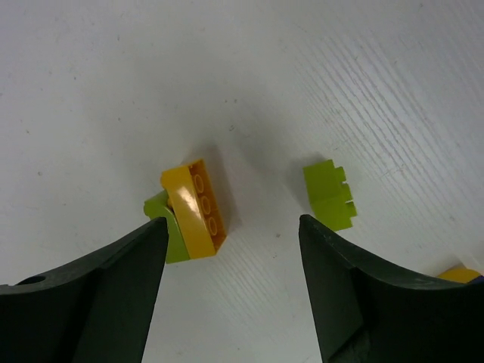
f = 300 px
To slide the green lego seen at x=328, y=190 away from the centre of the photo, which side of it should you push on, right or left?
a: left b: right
a

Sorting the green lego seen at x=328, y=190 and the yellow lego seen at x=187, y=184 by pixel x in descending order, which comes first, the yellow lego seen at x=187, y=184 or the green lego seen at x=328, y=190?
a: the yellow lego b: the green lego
b

